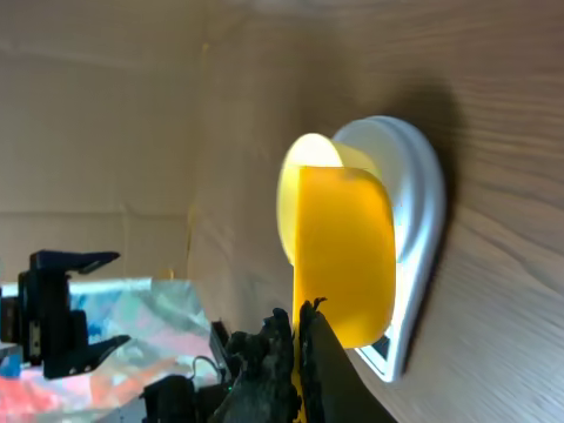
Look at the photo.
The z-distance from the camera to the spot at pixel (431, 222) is eleven inches.
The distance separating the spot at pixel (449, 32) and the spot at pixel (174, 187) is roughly thirty-five inches.
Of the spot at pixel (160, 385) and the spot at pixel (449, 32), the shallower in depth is the spot at pixel (449, 32).
